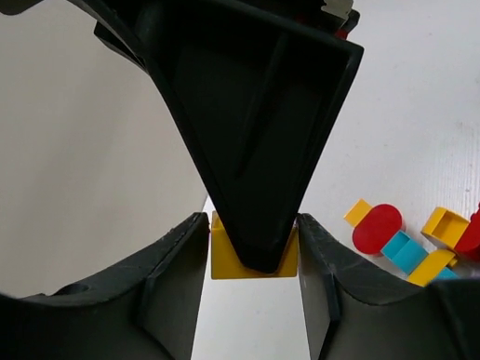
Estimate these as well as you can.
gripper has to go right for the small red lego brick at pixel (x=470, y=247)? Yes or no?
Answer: yes
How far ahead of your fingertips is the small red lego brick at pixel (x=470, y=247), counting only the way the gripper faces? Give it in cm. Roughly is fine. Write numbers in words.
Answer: eight centimetres
